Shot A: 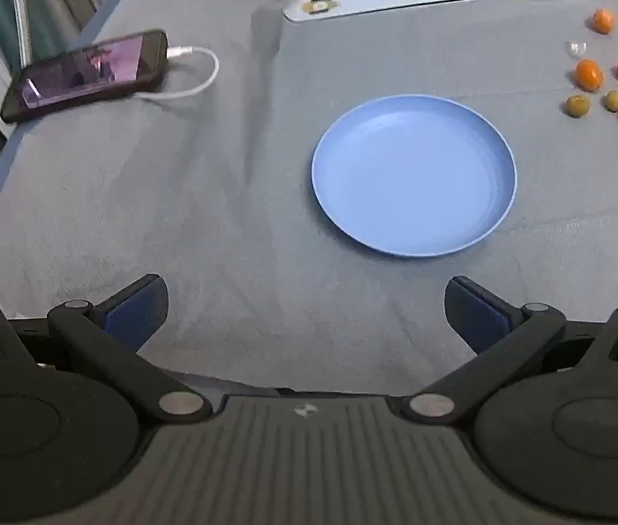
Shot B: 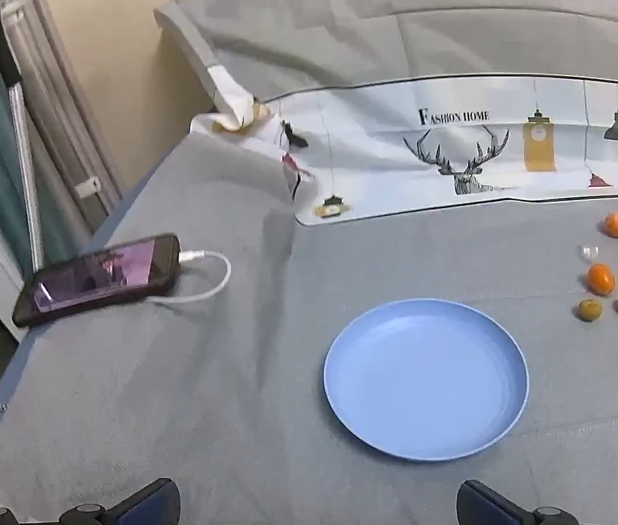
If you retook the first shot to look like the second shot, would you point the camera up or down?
Up

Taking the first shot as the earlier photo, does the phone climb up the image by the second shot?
No

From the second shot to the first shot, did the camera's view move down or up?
Down

